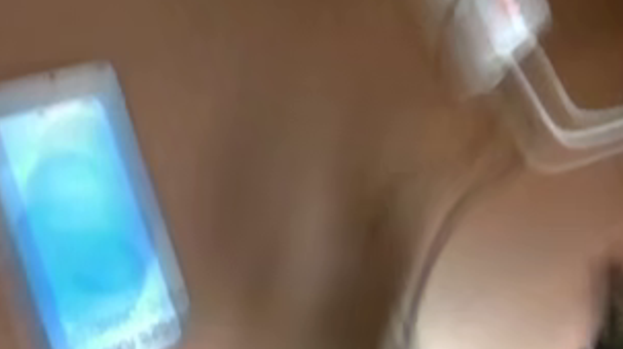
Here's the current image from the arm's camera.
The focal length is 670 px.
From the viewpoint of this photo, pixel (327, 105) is 50.0 centimeters away.
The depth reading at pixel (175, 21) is 44.4 centimeters.
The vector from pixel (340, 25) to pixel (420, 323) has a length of 23.6 centimeters.
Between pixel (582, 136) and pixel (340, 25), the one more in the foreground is pixel (340, 25).
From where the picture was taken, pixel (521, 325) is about 56.3 centimeters away.
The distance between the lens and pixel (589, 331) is 60.9 centimeters.
